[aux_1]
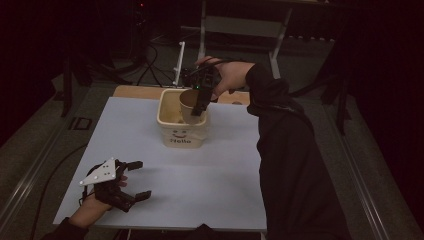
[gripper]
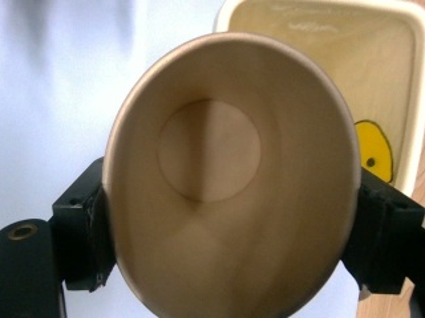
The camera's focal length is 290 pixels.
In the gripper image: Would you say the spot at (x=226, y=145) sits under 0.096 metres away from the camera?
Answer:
No
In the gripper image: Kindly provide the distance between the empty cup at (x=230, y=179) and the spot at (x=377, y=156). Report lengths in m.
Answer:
~0.168 metres
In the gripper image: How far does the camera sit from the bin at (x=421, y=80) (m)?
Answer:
Somewhere near 0.217 metres.
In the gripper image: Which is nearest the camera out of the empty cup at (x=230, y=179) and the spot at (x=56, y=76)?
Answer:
The empty cup at (x=230, y=179), I think.
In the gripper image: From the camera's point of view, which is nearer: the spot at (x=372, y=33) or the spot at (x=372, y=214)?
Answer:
The spot at (x=372, y=214) is nearer.
